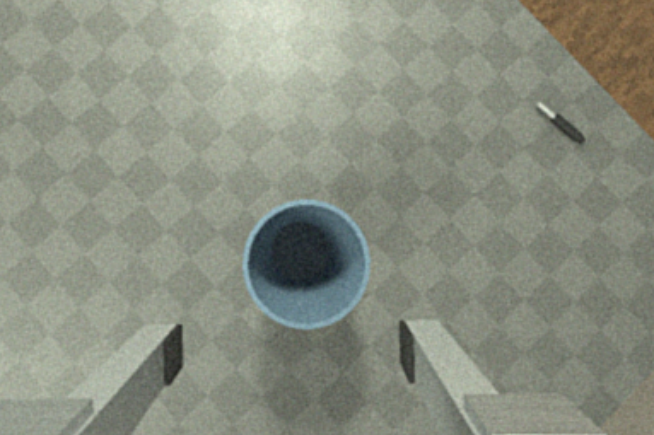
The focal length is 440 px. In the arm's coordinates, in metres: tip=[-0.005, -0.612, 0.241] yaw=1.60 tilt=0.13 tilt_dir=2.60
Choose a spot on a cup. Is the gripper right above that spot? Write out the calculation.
Cup: pixel (306, 263)
Spot straight below the gripper: (286, 274)
Offset right in the image ~ 0.016 m
Offset up in the image ~ 0.009 m
Image right, in the arm's axes = (cos(yaw), sin(yaw)) = (cos(1.60), sin(1.60)) = (-0.029, 1.000)
Image up, in the arm's axes = (-sin(yaw), cos(yaw)) = (-1.000, -0.029)
Move = offset right * image right + offset up * image up = 0.016 * (-0.029, 1.000) + 0.009 * (-1.000, -0.029) = (-0.009, 0.016) m
New position = tip + move = (-0.005, -0.612) + (-0.009, 0.016) = (-0.014, -0.596) m
Distance to move = sqrt((-0.009)**2 + 0.016**2) = 0.018 m
Lined up (within 0.02 m)? 0.018 < 0.02, so yes
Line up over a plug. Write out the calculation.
Plug: pixel (564, 125)
Spot straight below the gripper: (286, 274)
Offset right in the image ~ 0.240 m
Offset up in the image ~ 0.120 m
Image right, in the arm's axes = (cos(yaw), sin(yaw)) = (cos(1.60), sin(1.60)) = (-0.029, 1.000)
Image up, in the arm's axes = (-sin(yaw), cos(yaw)) = (-1.000, -0.029)
Move = offset right * image right + offset up * image up = 0.240 * (-0.029, 1.000) + 0.120 * (-1.000, -0.029) = (-0.127, 0.237) m
New position = tip + move = (-0.005, -0.612) + (-0.127, 0.237) = (-0.132, -0.375) m
Distance to move = sqrt((-0.127)**2 + 0.237**2) = 0.269 m
Lined up already (within 0.02 m)? 0.269 >= 0.02, so no
